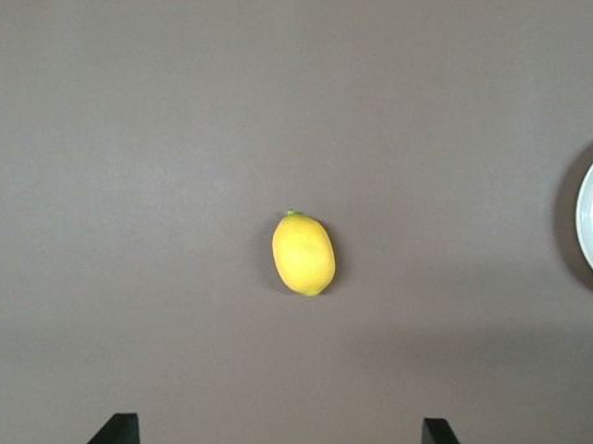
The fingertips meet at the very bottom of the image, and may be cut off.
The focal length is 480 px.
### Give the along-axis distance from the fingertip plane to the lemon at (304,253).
322 millimeters in the pointing direction.

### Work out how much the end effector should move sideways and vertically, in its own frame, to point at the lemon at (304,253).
You'd move 3 millimeters right and 41 millimeters up.

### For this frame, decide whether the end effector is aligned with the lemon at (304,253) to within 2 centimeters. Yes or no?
no

